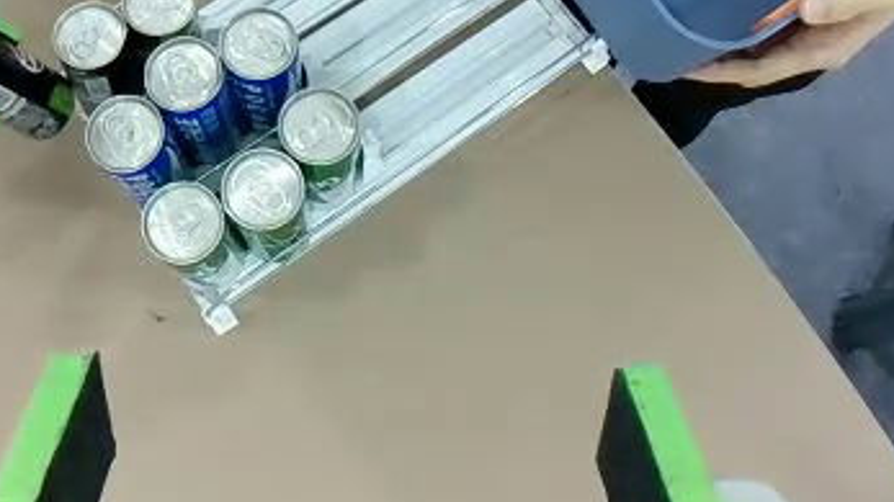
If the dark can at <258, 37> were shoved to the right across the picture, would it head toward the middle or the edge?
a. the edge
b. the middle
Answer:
b.
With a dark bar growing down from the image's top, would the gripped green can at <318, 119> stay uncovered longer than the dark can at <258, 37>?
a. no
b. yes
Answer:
b.
